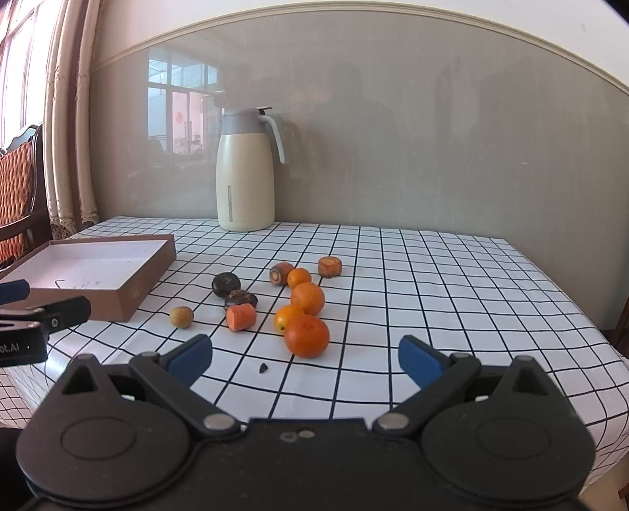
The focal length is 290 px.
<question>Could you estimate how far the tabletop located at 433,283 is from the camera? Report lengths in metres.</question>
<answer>0.42 metres or so.</answer>
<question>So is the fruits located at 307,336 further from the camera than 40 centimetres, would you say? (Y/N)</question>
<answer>N.</answer>
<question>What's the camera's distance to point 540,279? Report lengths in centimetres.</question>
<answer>Estimated at 43 centimetres.</answer>
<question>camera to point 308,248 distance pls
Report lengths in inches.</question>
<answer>Estimated at 22 inches.</answer>
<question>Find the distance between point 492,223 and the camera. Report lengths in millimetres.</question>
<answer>Estimated at 637 millimetres.</answer>
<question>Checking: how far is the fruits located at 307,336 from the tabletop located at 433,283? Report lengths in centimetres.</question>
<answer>Best guess: 25 centimetres.</answer>
